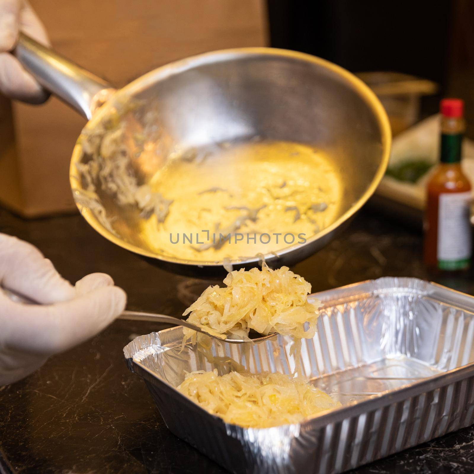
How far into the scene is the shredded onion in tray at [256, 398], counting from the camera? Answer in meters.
0.552 m.
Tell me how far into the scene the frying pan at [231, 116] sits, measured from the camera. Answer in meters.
0.759 m.
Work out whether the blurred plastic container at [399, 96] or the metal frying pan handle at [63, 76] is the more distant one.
The blurred plastic container.
